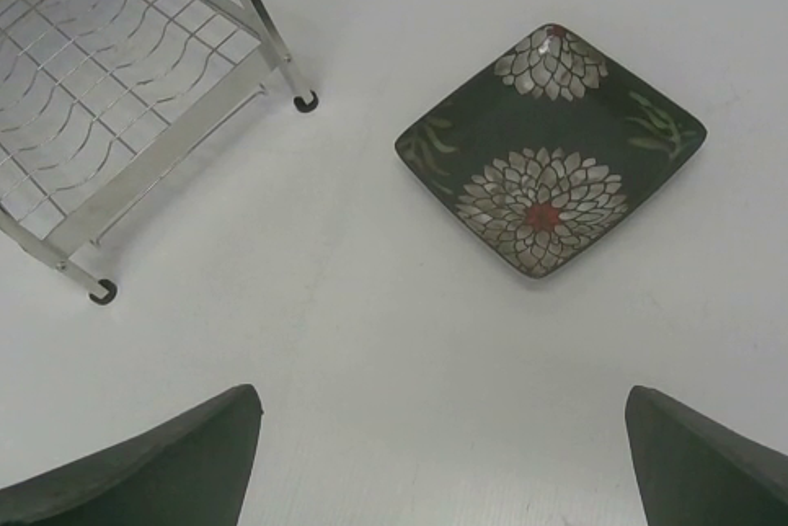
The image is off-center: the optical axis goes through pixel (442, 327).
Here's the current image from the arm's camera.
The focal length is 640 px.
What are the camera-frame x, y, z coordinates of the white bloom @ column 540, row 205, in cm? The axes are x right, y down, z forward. (8.0, -9.9, 51.7)
